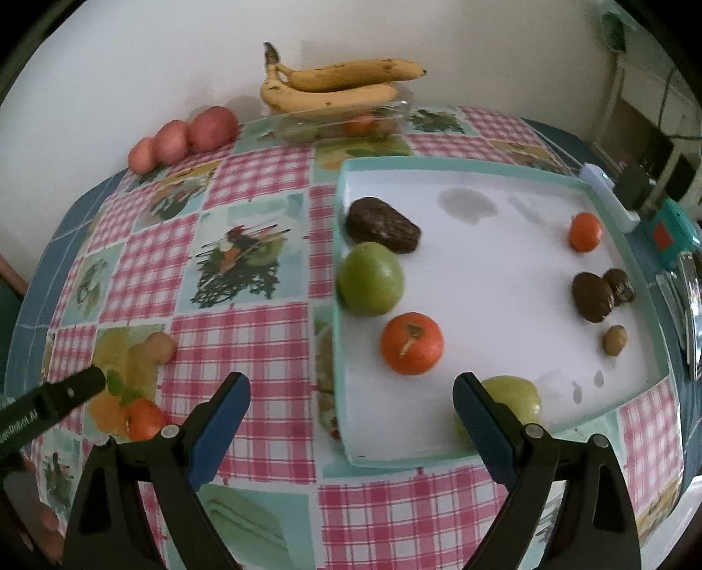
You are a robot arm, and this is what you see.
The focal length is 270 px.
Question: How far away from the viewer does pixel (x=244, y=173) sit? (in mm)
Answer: Approx. 275 mm.

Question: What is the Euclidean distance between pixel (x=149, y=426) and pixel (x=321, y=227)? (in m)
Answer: Approx. 0.208 m.

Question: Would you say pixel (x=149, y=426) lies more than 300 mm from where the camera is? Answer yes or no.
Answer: No.

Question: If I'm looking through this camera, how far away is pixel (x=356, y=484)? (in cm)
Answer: Approx. 13.1 cm.

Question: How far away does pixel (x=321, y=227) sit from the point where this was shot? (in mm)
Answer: Approx. 225 mm.

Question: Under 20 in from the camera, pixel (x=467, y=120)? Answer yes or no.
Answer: Yes.

